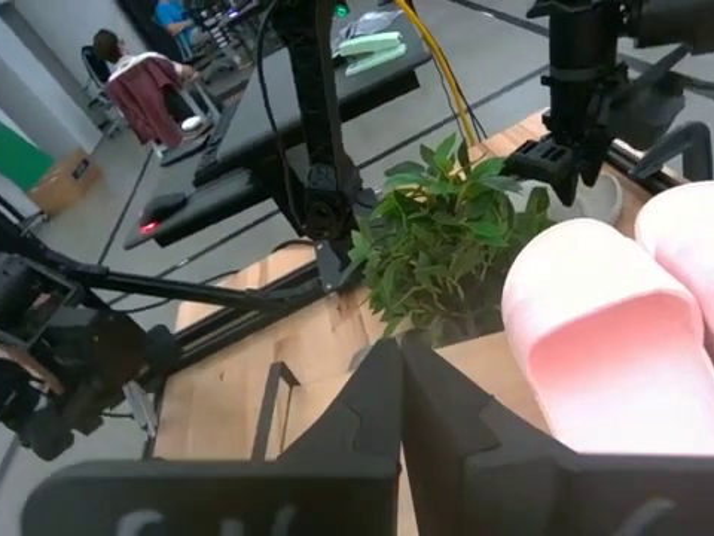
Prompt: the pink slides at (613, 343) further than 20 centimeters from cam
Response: yes

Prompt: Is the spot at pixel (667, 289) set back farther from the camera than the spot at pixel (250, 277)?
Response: no

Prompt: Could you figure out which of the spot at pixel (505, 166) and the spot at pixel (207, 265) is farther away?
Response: The spot at pixel (207, 265) is the more distant one.

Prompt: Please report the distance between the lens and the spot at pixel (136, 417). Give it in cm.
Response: Close to 70.9 centimeters.

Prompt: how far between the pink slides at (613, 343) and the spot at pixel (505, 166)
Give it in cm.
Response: About 24.9 centimeters apart.

